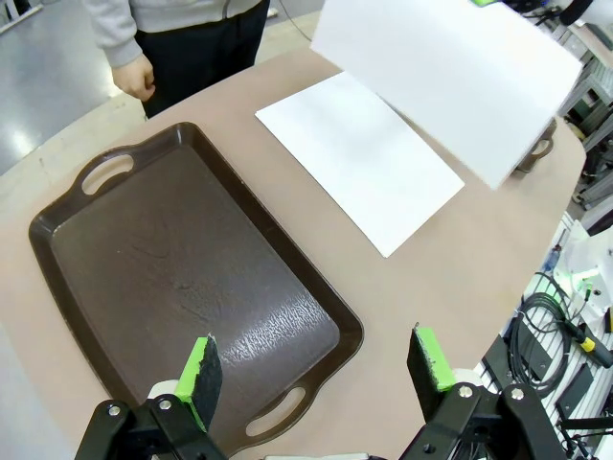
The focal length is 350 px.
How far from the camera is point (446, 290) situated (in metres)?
0.465

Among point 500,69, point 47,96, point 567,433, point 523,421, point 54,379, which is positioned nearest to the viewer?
point 523,421

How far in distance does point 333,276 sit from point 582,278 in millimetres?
684

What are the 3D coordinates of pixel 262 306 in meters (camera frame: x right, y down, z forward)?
(-0.050, 0.091, 0.410)

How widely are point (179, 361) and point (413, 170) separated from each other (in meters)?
0.441

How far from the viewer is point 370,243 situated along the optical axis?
18.55 inches

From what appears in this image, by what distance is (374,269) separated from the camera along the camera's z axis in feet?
1.501

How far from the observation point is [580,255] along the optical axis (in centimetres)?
65.5

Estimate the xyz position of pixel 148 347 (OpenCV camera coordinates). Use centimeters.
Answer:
(-18.4, 13.7, 36.5)

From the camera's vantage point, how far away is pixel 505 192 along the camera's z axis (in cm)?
56.0

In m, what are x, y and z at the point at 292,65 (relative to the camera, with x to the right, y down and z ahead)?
(-0.021, -0.300, 0.578)

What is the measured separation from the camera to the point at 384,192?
1.664 feet

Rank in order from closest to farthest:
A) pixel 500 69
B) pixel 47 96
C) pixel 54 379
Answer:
1. pixel 500 69
2. pixel 54 379
3. pixel 47 96

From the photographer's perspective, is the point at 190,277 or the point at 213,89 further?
the point at 213,89

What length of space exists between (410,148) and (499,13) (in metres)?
0.291

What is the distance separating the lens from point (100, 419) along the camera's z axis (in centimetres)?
7.8

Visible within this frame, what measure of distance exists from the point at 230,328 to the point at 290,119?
329 millimetres

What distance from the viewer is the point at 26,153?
1.357m

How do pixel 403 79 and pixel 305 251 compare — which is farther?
pixel 305 251

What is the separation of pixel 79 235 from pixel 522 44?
0.578 metres

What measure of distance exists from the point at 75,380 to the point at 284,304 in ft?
0.949

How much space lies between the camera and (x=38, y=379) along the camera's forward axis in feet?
1.051

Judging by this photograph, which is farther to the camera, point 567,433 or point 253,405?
point 567,433
